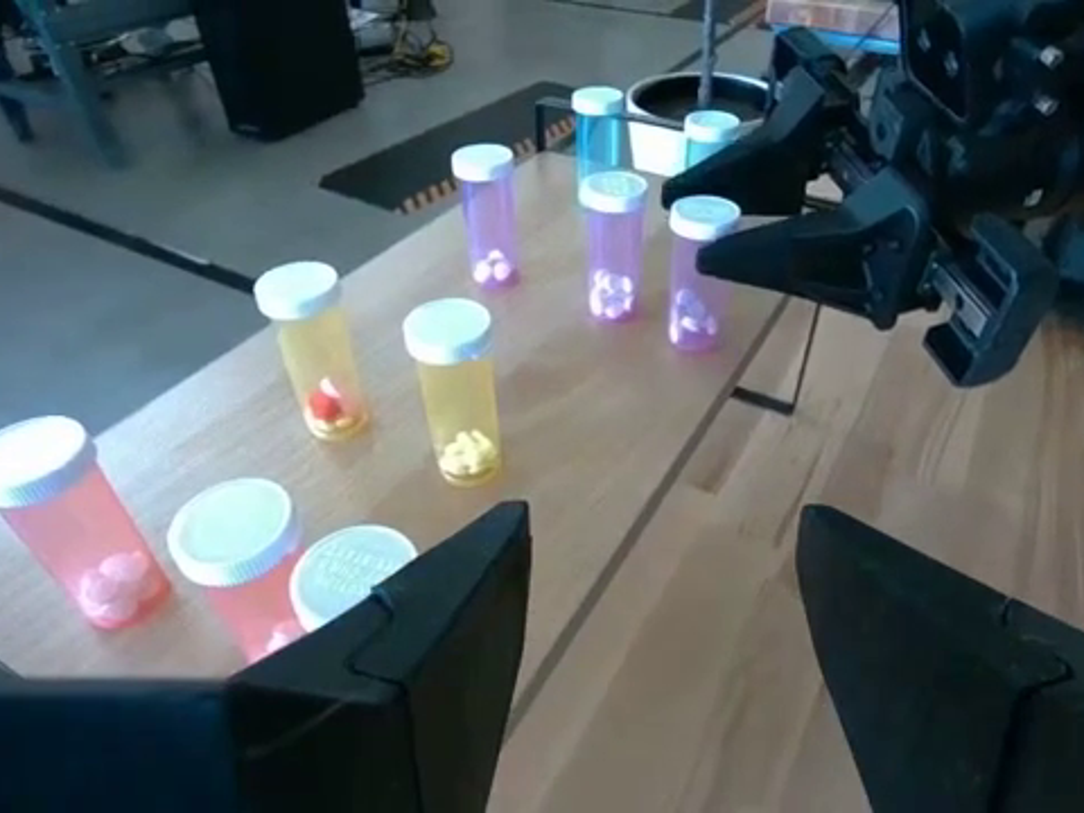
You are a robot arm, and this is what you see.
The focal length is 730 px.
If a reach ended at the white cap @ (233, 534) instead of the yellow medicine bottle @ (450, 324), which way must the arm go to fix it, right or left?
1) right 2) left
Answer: 1
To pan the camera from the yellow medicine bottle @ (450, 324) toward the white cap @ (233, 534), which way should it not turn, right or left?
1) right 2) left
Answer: 1
